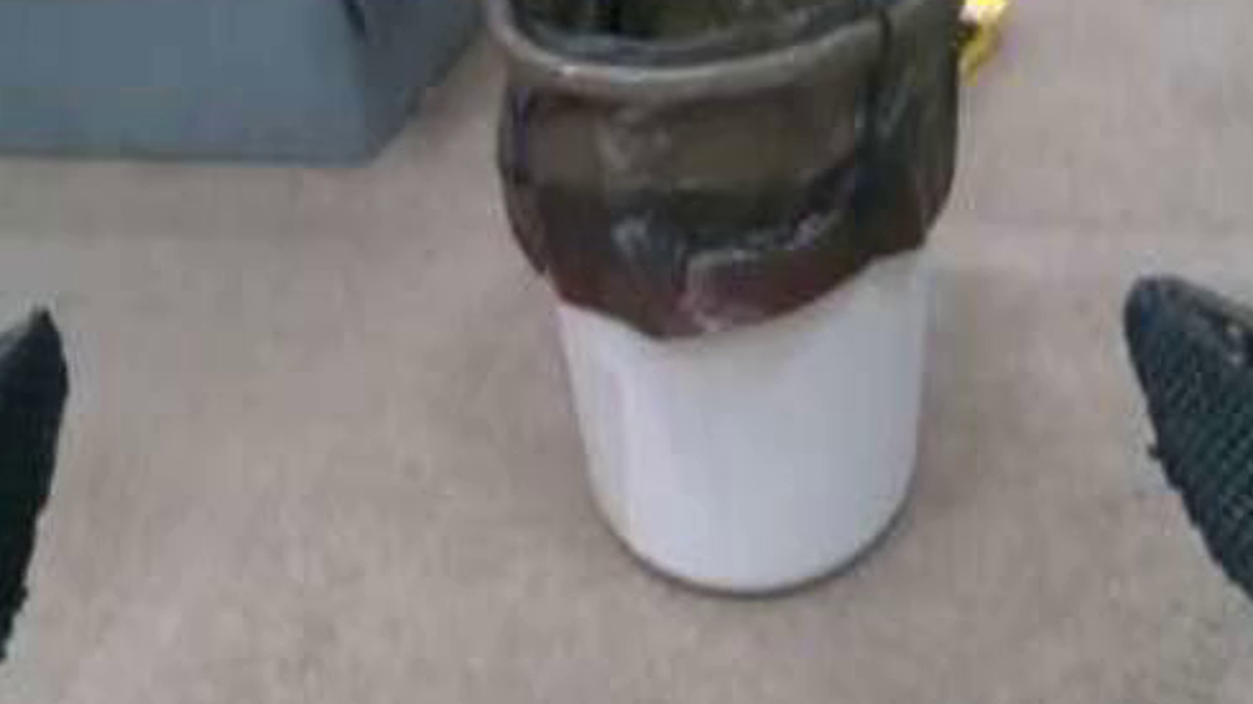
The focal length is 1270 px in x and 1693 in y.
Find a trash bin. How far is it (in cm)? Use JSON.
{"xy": [731, 133], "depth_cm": 57.3}
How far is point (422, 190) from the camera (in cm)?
108.0
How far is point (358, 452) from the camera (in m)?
0.814
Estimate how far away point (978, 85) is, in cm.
103.1
